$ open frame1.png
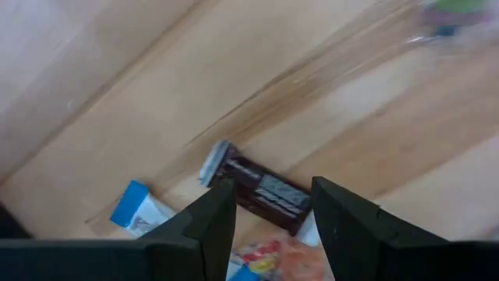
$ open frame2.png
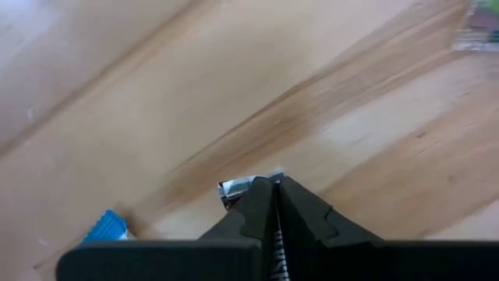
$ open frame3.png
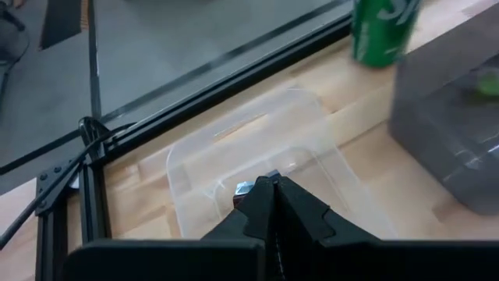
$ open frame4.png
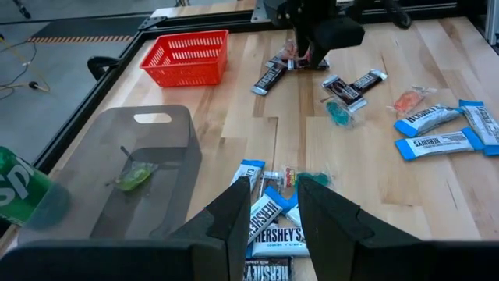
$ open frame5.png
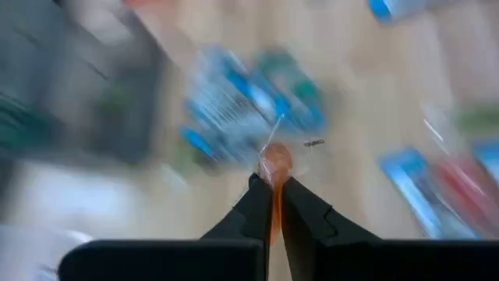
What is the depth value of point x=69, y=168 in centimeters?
About 36.2cm from the camera.
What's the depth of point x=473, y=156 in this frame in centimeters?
That's 21.7cm.
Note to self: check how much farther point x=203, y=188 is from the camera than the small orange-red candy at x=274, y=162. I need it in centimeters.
It's 18.6cm farther away.
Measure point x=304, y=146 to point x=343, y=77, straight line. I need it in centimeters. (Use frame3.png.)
~10.6cm
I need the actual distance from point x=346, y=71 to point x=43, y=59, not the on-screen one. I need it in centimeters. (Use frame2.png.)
My estimate is 13.6cm.
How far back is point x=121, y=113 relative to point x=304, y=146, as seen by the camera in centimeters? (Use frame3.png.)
Around 132.4cm deeper.
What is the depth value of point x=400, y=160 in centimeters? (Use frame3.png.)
Looks like 24.8cm.
